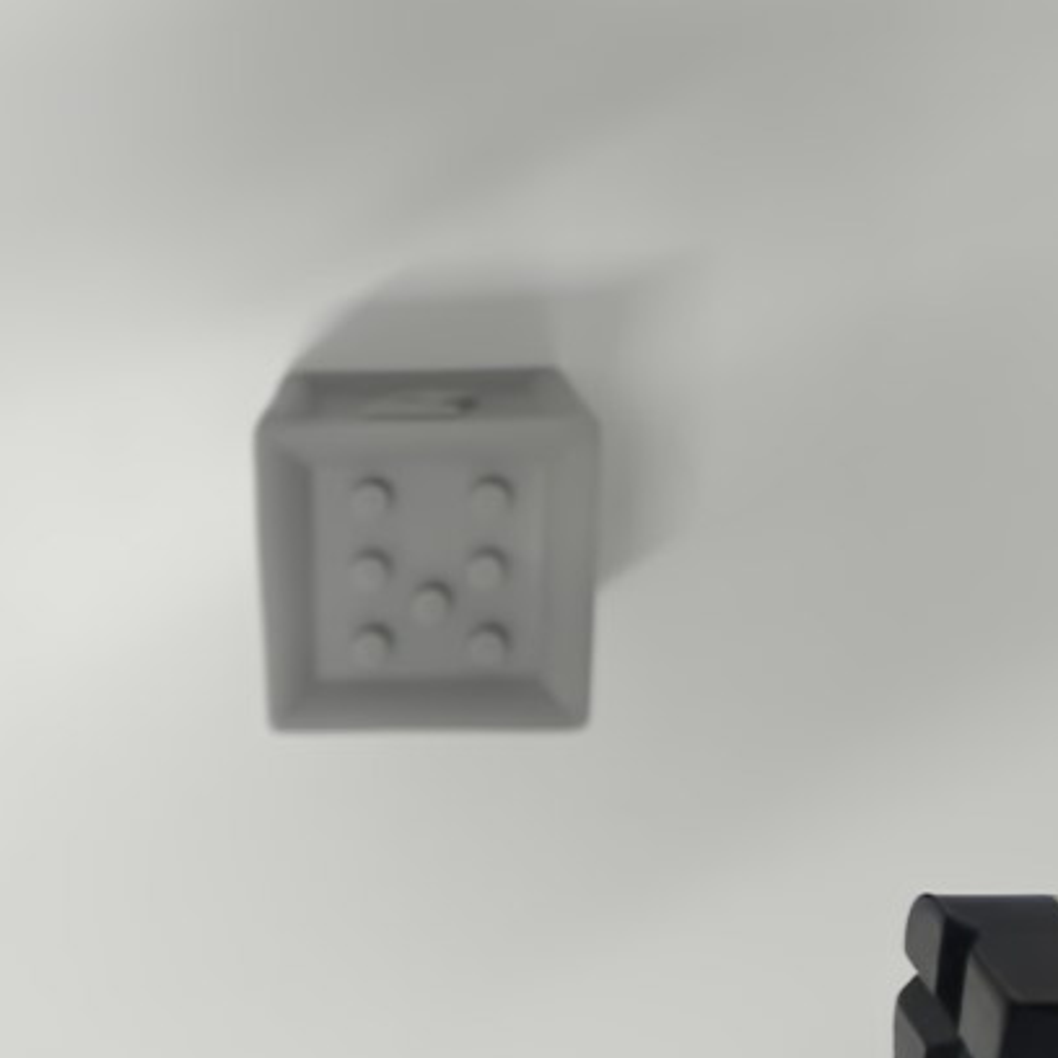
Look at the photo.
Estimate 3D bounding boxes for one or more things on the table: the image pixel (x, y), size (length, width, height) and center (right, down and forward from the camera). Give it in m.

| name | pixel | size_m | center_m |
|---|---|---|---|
| gray plastic block | [429, 538] | [0.055, 0.054, 0.053] | [-0.018, 0.000, 0.239] |

